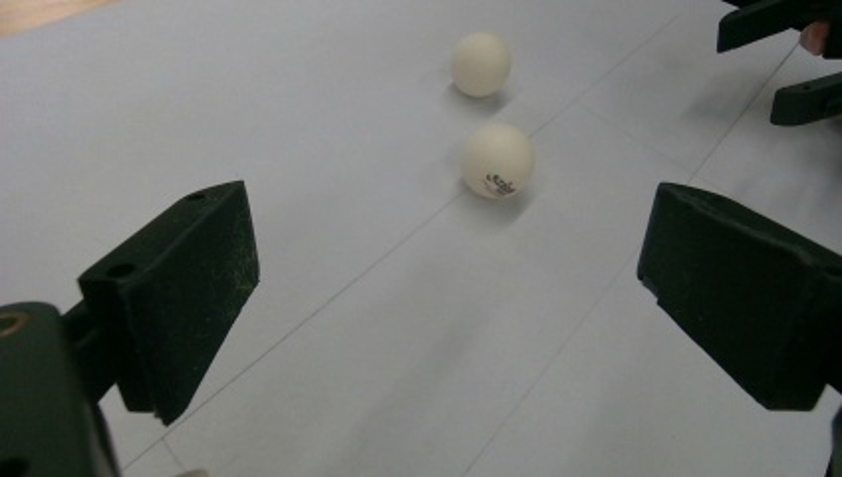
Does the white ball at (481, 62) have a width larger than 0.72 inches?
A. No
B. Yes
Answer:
B.
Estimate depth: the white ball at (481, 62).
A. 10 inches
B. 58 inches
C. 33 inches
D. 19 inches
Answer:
A.
